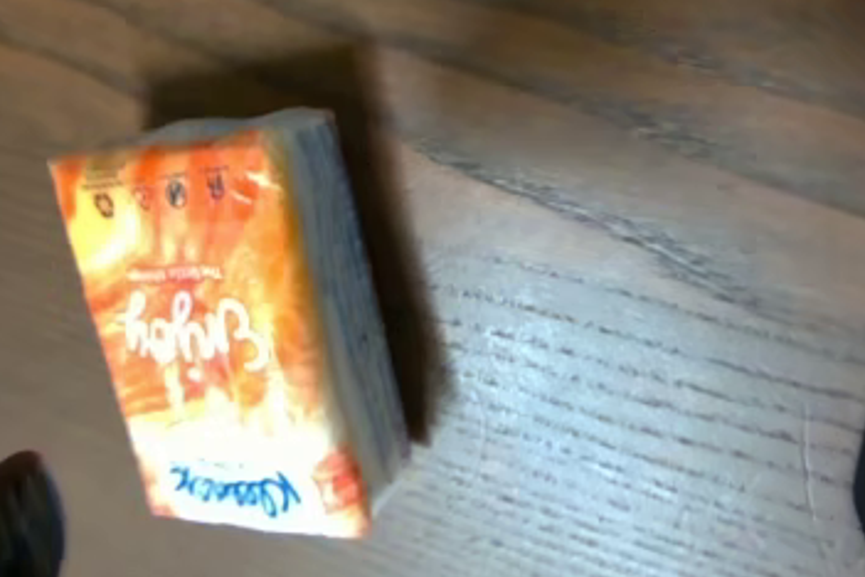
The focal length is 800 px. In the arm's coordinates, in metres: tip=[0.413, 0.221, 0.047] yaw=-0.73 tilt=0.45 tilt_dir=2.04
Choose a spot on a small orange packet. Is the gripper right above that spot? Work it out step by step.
Small orange packet: pixel (208, 213)
Spot straight below the gripper: (560, 334)
Gap right in the image ≈ -0.052 m
Gap up in the image ≈ 0.023 m
Image right, in the arm's axes = (cos(yaw), sin(yaw)) = (cos(-0.73), sin(-0.73)) = (0.745, -0.667)
Image up, in the arm's axes = (-sin(yaw), cos(yaw)) = (0.667, 0.745)
Move = gap right × image right + gap up × image up = -0.052 × (0.745, -0.667) + 0.023 × (0.667, 0.745) = (-0.023, 0.052) m
New position = tip + move = (0.413, 0.221) + (-0.023, 0.052) = (0.390, 0.273) m
Distance to move = √((-0.023)² + 0.052²) = 0.057 m
Lined up (within 0.02 m)? 0.057 ≥ 0.02, so no
